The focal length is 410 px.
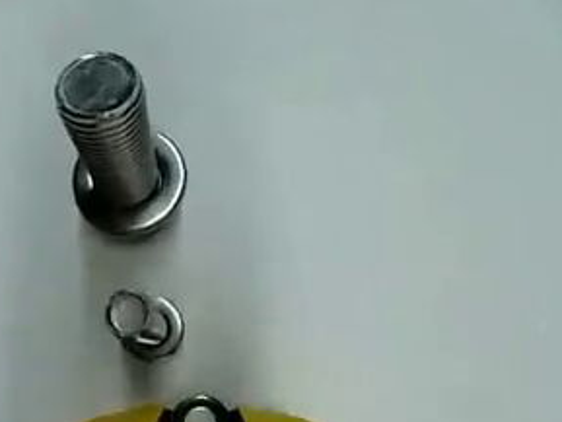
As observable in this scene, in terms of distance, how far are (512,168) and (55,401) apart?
222 mm

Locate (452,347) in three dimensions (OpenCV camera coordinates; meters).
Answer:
(0.070, 0.051, 0.147)

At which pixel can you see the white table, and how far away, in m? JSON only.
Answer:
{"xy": [450, 154], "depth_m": 0.176}

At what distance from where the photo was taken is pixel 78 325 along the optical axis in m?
0.116

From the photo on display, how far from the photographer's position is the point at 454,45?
20.6 cm

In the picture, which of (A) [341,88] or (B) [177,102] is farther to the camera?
(A) [341,88]

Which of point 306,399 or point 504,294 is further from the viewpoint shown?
point 504,294

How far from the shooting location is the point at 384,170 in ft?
0.535

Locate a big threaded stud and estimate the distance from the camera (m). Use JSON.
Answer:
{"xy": [104, 142], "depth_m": 0.081}

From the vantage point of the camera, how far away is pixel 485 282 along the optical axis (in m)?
0.160

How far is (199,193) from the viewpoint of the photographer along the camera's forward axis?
14.0 cm

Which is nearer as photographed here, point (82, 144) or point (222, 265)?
point (82, 144)

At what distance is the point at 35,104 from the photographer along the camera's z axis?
136mm

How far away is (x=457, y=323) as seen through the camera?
0.150 metres

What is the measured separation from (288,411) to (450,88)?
0.544 ft

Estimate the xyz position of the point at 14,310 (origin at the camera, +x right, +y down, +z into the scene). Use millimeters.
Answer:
(-86, 33, 111)

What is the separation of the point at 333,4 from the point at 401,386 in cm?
17.5

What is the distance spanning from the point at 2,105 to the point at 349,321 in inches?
6.17

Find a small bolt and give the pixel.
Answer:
(144, 323)

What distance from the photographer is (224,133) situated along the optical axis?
0.150m
